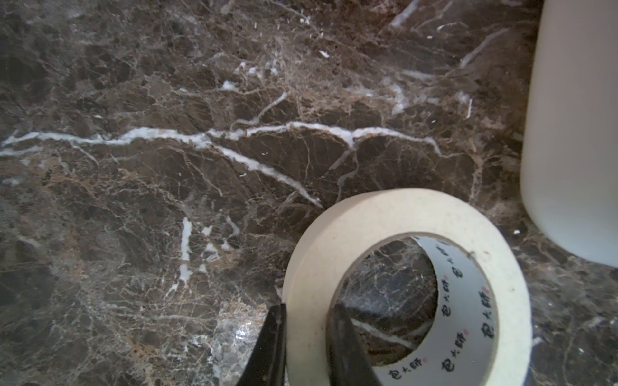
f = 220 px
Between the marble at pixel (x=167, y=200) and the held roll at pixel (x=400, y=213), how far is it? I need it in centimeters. 14.5 cm
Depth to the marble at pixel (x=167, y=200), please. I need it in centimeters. 14.7 cm
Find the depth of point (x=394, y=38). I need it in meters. 0.149 m
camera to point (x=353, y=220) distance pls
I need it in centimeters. 9.2 cm
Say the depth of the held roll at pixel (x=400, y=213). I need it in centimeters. 9.4 cm
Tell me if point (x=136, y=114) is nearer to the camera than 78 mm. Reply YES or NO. NO
